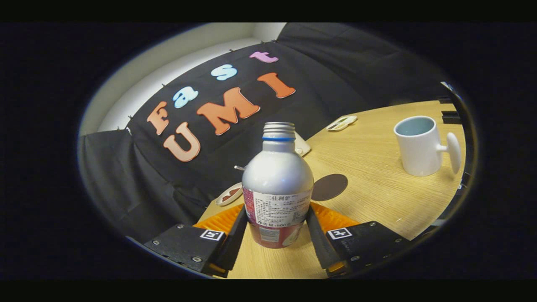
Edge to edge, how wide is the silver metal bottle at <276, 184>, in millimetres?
That'd be about 58 mm.
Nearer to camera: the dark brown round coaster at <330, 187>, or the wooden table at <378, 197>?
The wooden table.
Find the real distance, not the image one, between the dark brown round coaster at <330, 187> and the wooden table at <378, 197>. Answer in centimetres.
Approximately 12.3 cm.
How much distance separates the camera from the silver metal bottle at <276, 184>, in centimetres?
Close to 9.7 cm.
